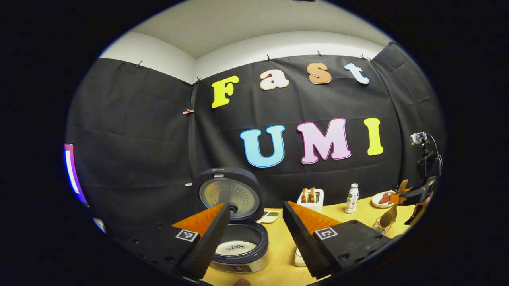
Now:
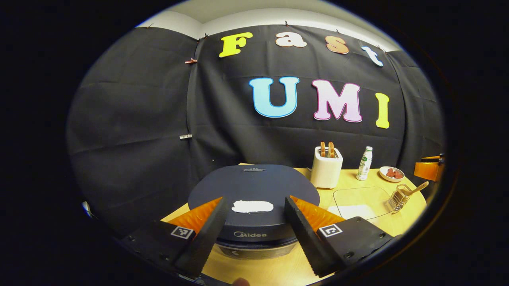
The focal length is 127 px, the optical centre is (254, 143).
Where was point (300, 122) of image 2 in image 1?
[289, 168]
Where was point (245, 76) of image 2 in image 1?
[236, 129]
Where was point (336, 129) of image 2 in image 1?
[325, 169]
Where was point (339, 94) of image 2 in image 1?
[324, 134]
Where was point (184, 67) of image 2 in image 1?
[183, 119]
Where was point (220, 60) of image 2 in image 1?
[213, 111]
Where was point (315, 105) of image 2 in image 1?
[301, 150]
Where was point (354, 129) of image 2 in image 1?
[344, 165]
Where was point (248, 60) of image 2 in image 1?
[237, 111]
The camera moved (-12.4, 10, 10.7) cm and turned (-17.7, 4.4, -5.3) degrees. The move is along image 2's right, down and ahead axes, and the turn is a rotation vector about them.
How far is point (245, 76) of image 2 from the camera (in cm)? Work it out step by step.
Match in image 1: (236, 129)
Lens distortion: too large to triangulate
Depth by eye: about 75.3 cm
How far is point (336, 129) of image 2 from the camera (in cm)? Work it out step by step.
Match in image 1: (325, 169)
Lens distortion: too large to triangulate
Depth by eye: about 69.2 cm
